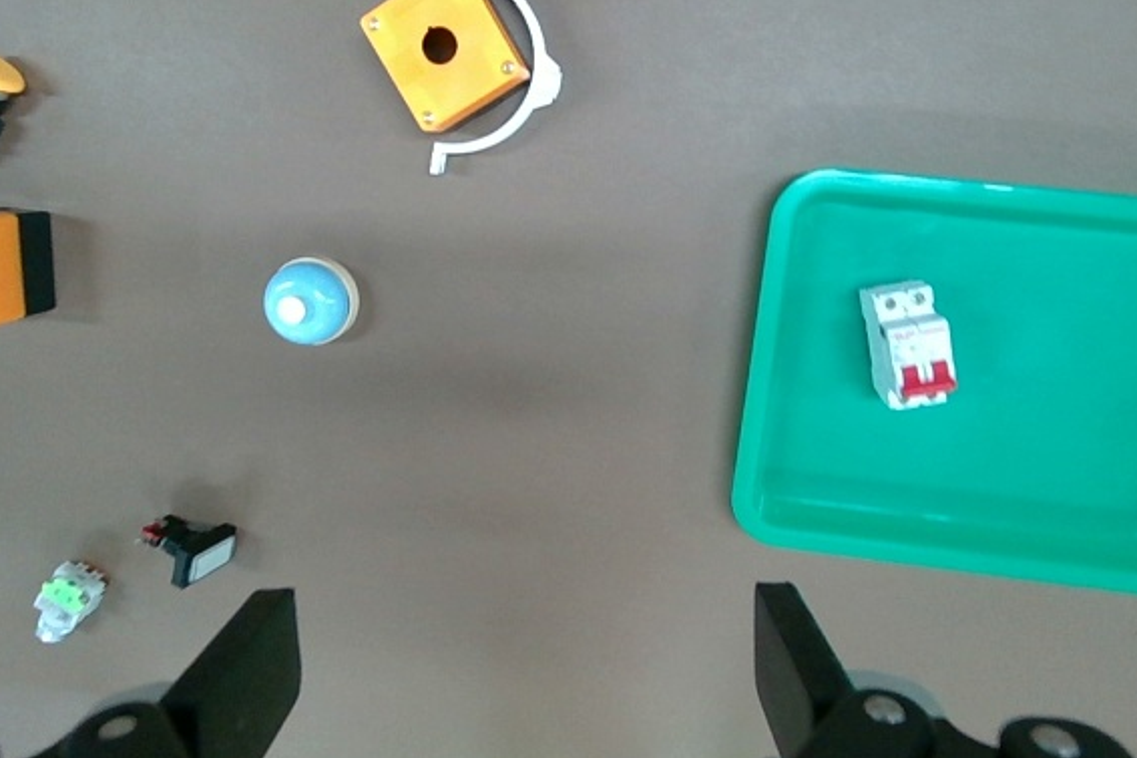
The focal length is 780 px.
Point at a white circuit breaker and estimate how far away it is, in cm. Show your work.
Position in the image: (908, 338)
Opposite edges: (870, 351), (949, 338)
Size in the image = √((949 − 870)² + (351 − 338)²) = 80 px
Actual size ≈ 5.0 cm
Depth = focal length × actual size / size in the image = 780 × 5.0 / 80 = 48.8 cm
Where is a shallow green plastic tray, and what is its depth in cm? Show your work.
Position in the image: (1065, 465)
Opposite edges: (970, 570), (1007, 186)
Size in the image = √((1007 − 970)² + (570 − 186)²) = 386 px
Actual size ≈ 26.1 cm
Depth = focal length × actual size / size in the image = 780 × 26.1 / 386 = 52.7 cm
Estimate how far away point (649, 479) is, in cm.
57.2
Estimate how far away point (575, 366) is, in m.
0.560
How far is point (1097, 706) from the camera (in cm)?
57.1
